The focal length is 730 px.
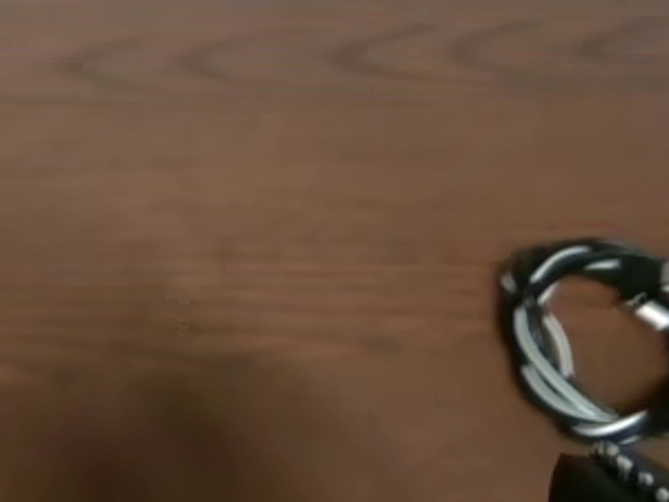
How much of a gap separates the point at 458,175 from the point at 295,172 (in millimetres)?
104

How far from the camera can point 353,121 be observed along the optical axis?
49.5 cm

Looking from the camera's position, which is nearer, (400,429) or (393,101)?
(400,429)

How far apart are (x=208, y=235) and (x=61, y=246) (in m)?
0.08

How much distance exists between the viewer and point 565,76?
561 mm

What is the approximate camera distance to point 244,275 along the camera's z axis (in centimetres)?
39.8

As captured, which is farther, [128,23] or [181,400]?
[128,23]

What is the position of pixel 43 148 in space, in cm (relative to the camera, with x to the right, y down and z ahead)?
(-18.3, -6.5, 43.4)

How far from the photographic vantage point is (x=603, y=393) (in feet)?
1.27

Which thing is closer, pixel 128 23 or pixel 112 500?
pixel 112 500

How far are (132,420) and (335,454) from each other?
9.6 cm

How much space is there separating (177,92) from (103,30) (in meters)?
0.09

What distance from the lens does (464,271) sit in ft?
1.40

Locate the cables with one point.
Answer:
[543,358]

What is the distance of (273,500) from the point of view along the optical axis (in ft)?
1.06

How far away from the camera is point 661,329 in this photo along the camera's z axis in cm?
41.9

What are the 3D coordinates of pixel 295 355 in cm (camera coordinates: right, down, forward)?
(-2.1, 5.3, 37.1)

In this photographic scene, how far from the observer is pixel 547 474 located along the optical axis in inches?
13.98
